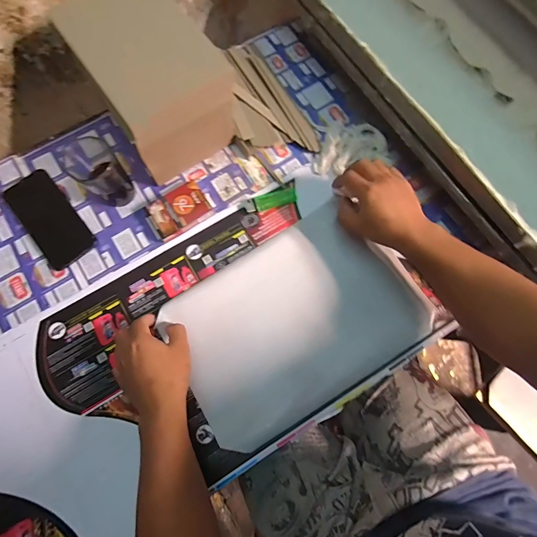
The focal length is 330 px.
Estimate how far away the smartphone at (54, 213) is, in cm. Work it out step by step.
Opposite edges: (21, 179), (78, 259)
Real size across the line of sight ≈ 15.0 cm
Apparent size = √((78 − 21)² + (259 − 179)²) = 98 px
Distance = focal length × real size / apparent size = 330 × 15.0 / 98 = 50.5 cm
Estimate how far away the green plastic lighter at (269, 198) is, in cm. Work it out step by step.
Opposite edges: (241, 206), (295, 192)
Real size across the line of sight ≈ 8.7 cm
Apparent size = √((295 − 241)² + (206 − 192)²) = 56 px
Distance = focal length × real size / apparent size = 330 × 8.7 / 56 = 51.3 cm
